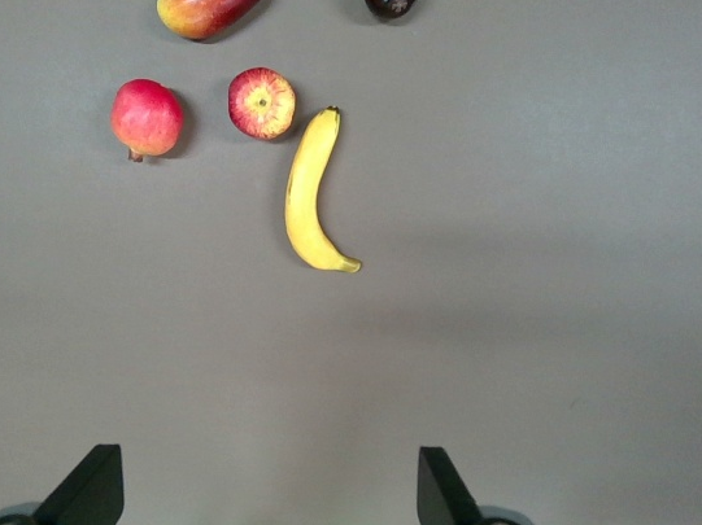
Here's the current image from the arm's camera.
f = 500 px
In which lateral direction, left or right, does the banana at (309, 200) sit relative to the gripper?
Right
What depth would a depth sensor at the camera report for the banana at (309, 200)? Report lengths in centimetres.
~57.2 centimetres
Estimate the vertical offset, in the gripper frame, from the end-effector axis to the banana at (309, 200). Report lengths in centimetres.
Up 12.0 centimetres
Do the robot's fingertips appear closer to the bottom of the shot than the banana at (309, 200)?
Yes
